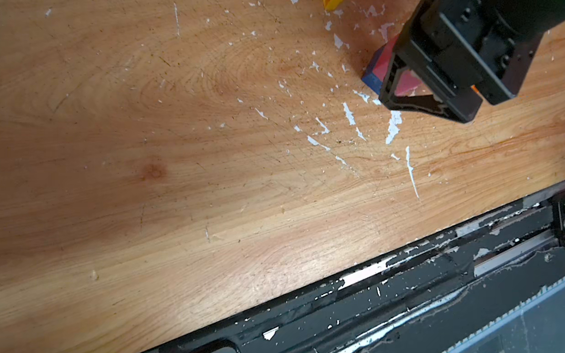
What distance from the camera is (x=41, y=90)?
223 mm

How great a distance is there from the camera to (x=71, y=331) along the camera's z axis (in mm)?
219

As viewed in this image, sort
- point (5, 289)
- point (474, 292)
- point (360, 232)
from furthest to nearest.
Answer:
point (474, 292), point (360, 232), point (5, 289)

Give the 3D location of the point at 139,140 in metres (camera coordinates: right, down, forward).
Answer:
(-0.098, -0.023, 0.235)

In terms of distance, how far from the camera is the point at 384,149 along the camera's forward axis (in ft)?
0.934

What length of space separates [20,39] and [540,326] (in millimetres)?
557

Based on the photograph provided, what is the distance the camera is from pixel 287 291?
0.256 m

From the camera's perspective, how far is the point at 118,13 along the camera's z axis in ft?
0.775

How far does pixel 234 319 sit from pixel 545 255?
381mm

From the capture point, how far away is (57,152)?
223 mm

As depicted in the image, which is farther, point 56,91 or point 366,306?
point 366,306

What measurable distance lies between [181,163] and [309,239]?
0.116 m

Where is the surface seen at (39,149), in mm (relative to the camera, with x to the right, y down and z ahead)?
(-151, -15, 221)

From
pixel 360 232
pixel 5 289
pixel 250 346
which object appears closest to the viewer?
pixel 5 289

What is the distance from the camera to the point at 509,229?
0.325 meters

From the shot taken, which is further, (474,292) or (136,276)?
(474,292)

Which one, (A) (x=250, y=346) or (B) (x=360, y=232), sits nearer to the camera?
(A) (x=250, y=346)

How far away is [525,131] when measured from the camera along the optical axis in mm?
335

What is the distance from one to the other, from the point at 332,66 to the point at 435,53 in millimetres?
111

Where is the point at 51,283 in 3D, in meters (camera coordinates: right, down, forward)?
(-0.148, 0.066, 0.218)

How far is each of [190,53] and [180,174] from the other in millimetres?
84

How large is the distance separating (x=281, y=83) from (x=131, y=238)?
15.7cm

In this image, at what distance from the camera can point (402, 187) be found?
0.288 metres
